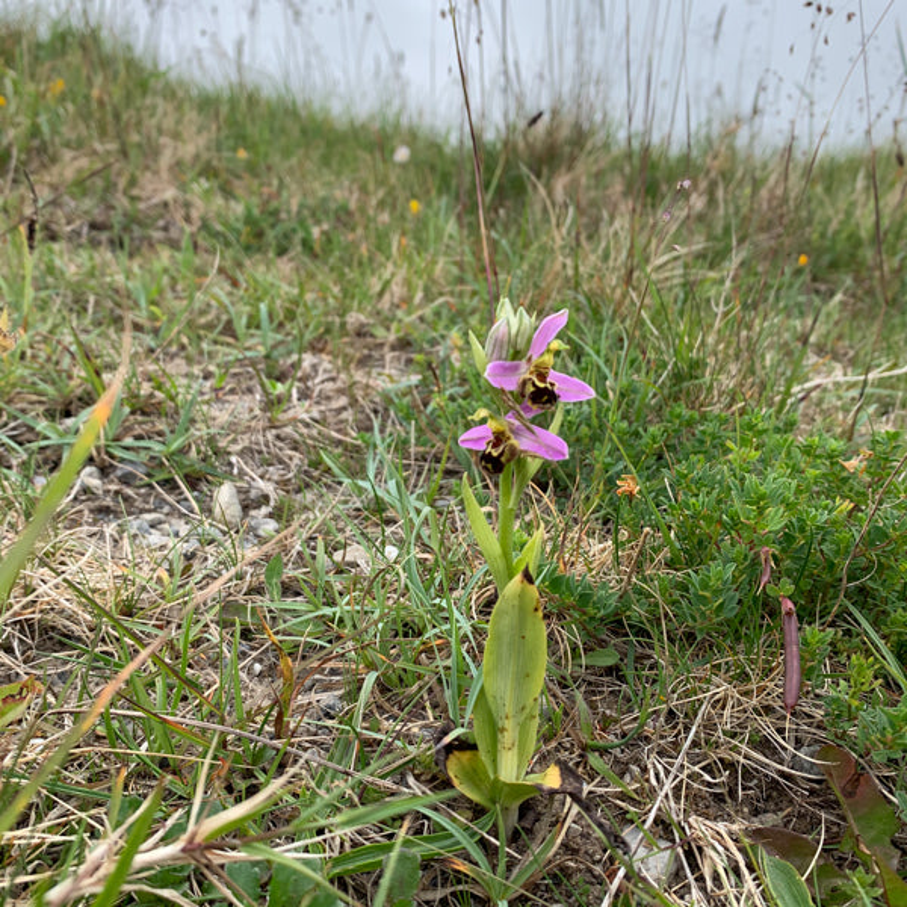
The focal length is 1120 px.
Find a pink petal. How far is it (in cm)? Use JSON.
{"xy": [540, 442], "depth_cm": 22.3}
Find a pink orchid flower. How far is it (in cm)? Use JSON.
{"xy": [540, 371], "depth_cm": 22.2}
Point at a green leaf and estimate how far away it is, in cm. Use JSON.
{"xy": [516, 673], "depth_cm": 22.4}
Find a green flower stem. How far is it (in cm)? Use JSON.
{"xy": [507, 517], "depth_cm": 22.5}
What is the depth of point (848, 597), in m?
0.282
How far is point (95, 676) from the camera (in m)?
0.258
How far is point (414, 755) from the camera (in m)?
0.243
